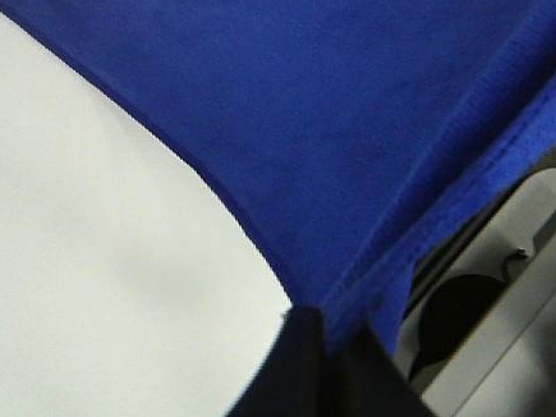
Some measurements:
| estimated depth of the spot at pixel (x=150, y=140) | 381 mm |
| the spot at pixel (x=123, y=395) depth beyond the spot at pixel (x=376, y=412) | 285 mm |
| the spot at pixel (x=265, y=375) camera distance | 92 mm |
